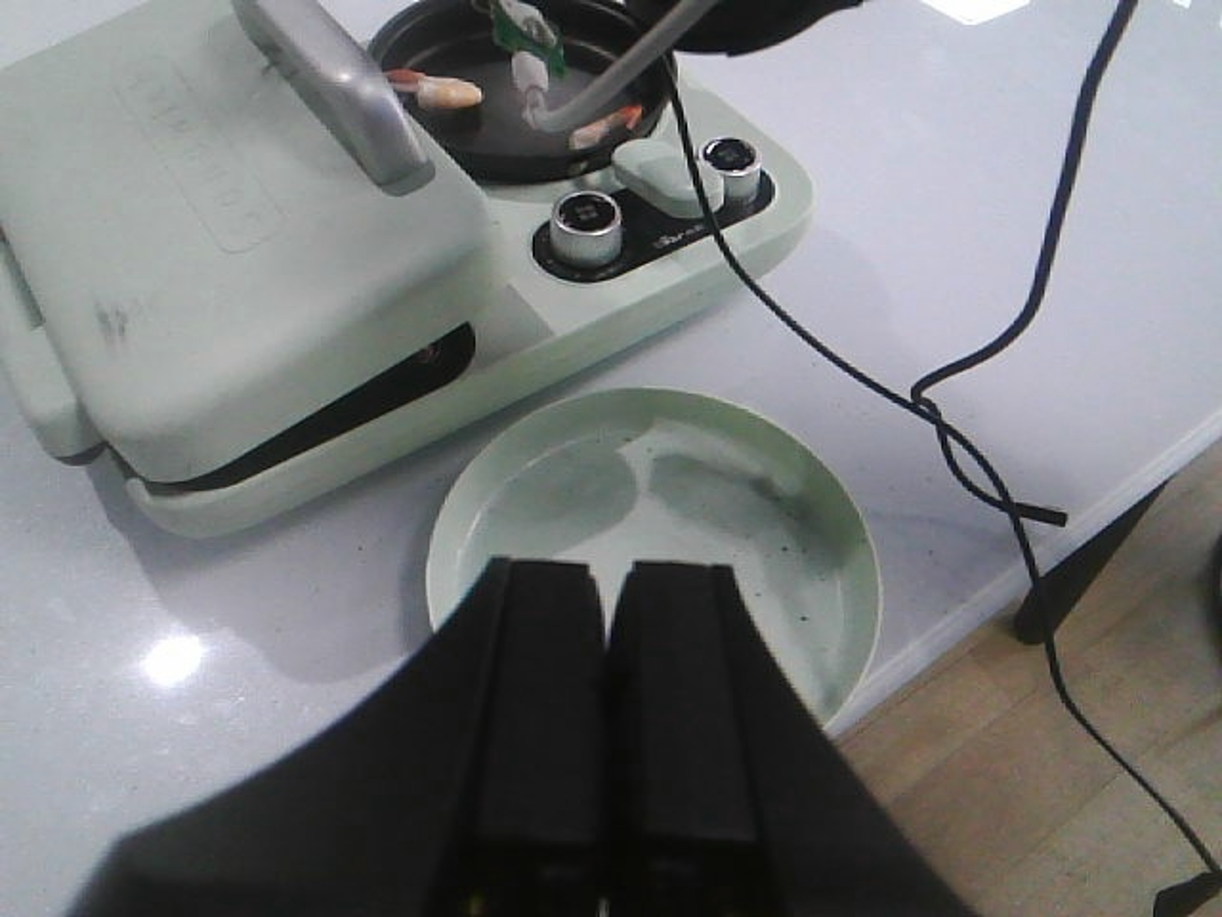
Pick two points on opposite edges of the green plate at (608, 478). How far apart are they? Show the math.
Physical size ≈ 18.2 cm
Edges: (458, 481), (879, 588)
Size in pixels = √((879 - 458)² + (588 - 481)²) = 434 px
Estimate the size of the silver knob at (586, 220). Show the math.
Physical size ≈ 3.6 cm
Edges: (586, 191), (586, 266)
Size in pixels = 266 - 191 = 75 px
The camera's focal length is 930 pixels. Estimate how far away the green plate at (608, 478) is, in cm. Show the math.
Depth = focal length × physical size / size in pixels = 930 × 18.2 / 434 = 39.0 cm
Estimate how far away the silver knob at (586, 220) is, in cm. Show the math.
Depth = focal length × physical size / size in pixels = 930 × 3.6 / 75 = 44.6 cm
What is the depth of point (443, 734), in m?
0.077
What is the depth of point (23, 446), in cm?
42.9
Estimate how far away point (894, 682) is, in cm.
37.6
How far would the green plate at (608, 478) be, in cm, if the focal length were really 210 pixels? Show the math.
Depth = focal length × physical size / size in pixels = 210 × 18.2 / 434 = 8.8 cm
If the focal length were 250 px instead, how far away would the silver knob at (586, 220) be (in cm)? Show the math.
Depth = focal length × physical size / size in pixels = 250 × 3.6 / 75 = 12.0 cm
